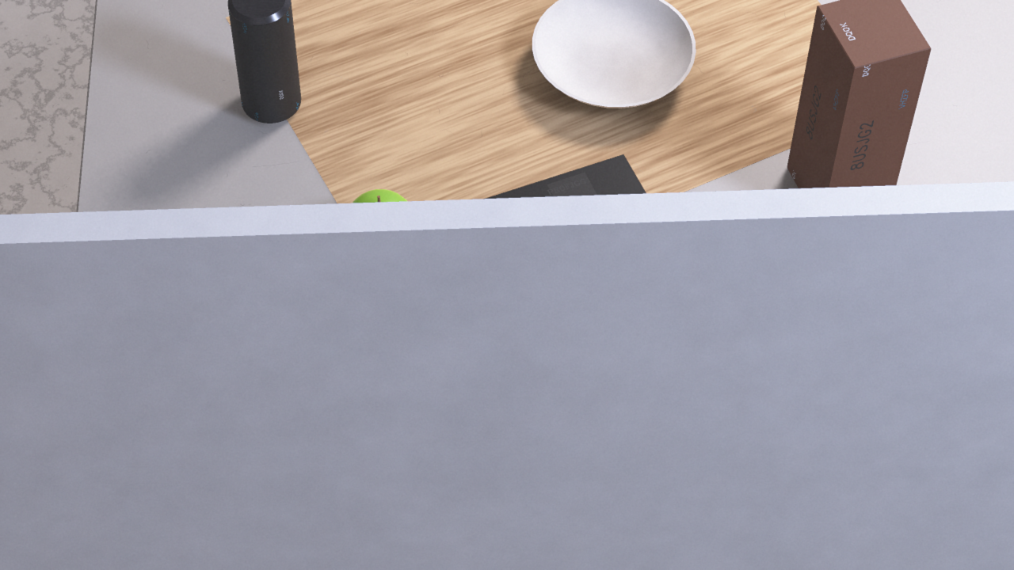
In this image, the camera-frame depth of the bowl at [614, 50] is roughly 1.90 m.
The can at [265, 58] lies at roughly 1.77 m from the camera.
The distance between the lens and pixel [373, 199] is 1.73 m.
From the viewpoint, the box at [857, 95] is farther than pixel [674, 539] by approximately 0.23 m.
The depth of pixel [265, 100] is 1.82 m.
